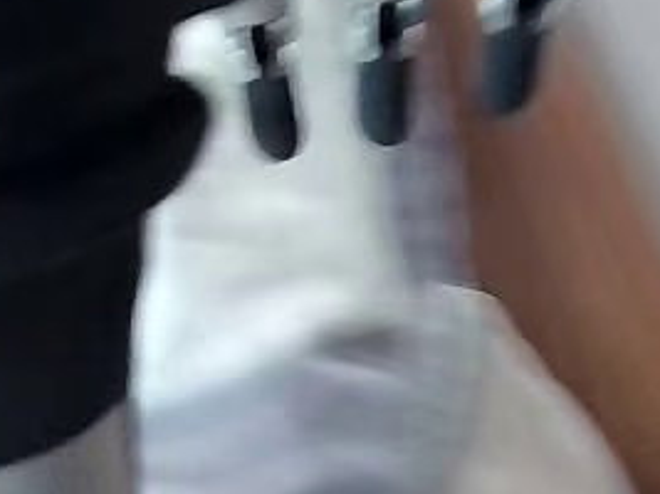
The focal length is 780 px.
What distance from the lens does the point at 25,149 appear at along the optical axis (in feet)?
0.20

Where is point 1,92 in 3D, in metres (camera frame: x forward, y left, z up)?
(0.056, 0.024, 0.011)

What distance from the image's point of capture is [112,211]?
0.07m

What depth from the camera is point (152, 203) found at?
7.2cm

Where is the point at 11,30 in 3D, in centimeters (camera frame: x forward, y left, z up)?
(5.4, 2.3, 1.5)

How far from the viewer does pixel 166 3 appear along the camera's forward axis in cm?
6.4

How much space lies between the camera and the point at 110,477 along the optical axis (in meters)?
0.09

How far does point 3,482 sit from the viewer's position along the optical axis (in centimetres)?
7.9

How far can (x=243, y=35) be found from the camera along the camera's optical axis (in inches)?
6.50

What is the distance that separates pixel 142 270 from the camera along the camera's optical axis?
8.2cm

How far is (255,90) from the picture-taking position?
182mm
